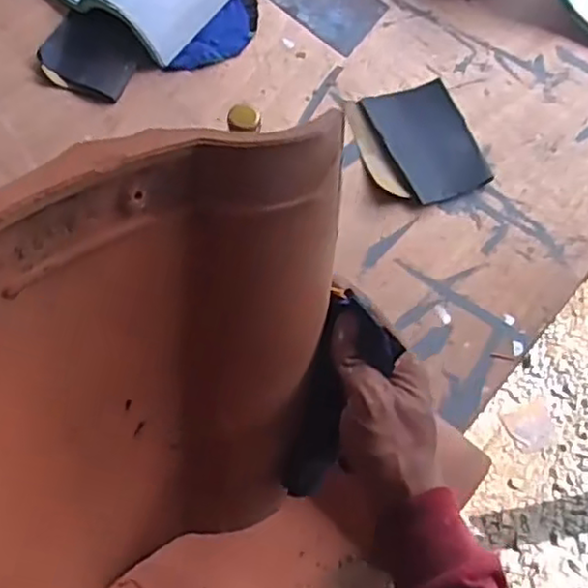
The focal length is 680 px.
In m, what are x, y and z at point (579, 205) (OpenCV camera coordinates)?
(0.310, -0.096, 0.747)

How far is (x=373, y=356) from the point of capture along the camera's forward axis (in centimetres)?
40.9

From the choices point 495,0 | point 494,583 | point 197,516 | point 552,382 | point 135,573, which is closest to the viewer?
point 494,583

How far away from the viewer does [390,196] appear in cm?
73.9

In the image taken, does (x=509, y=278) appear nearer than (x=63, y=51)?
Yes

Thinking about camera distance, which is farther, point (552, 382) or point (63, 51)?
point (552, 382)

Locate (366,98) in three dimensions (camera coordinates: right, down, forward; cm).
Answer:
(8.2, -22.4, 78.3)

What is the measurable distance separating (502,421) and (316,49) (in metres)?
0.918

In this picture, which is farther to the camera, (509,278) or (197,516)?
(509,278)

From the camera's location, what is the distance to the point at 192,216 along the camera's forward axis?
1.053 ft

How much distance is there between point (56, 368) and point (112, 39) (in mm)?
595

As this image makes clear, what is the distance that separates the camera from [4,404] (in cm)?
28.8

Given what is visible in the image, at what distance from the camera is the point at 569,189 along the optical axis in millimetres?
754

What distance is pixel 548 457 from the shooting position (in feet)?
4.541

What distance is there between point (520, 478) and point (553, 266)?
2.603ft

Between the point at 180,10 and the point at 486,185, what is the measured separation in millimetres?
408

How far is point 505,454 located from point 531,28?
2.830 feet

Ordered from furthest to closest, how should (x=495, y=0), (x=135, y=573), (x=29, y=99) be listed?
1. (x=495, y=0)
2. (x=29, y=99)
3. (x=135, y=573)

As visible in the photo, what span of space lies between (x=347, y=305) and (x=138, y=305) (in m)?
0.138

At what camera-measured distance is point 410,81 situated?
0.809 metres

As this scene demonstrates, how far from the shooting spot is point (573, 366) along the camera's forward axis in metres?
1.464

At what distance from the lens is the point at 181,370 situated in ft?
1.256

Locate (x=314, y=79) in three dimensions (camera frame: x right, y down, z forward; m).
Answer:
(0.024, -0.253, 0.809)
